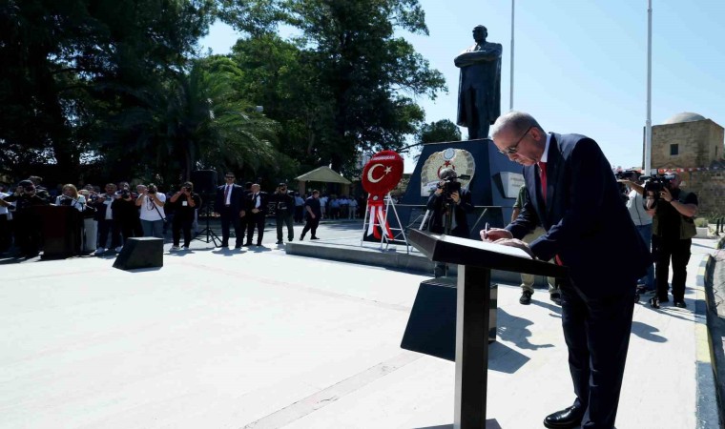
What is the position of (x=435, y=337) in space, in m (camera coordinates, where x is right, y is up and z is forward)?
(0.61, -1.03, 3.77)

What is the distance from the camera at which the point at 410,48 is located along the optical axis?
113ft

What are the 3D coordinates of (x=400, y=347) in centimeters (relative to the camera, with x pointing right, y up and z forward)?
(33, -116, 393)

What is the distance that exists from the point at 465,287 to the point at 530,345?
8.66 feet

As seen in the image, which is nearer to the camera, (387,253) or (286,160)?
(387,253)

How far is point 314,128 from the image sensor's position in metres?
30.8

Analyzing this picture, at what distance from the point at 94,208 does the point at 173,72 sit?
1661 cm

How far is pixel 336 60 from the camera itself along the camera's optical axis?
102 feet

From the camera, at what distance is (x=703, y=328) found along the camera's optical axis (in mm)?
4707

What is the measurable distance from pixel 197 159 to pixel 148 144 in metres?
2.26

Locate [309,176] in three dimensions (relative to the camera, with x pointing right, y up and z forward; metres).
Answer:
(-2.86, 2.03, 24.33)

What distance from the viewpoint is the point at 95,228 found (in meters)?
10.9

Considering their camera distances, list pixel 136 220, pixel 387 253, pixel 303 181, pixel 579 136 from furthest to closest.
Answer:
pixel 303 181, pixel 136 220, pixel 387 253, pixel 579 136

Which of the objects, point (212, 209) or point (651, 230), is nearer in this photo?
point (651, 230)

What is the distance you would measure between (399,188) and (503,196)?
1131 inches

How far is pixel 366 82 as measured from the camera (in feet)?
101

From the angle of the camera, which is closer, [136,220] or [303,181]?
[136,220]

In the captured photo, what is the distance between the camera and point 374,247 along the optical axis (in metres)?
9.63

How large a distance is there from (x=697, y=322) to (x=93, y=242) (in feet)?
38.5

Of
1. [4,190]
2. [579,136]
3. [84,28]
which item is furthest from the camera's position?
[84,28]

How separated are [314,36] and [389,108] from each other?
25.0ft

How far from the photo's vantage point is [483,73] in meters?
9.74

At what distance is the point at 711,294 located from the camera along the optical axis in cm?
680
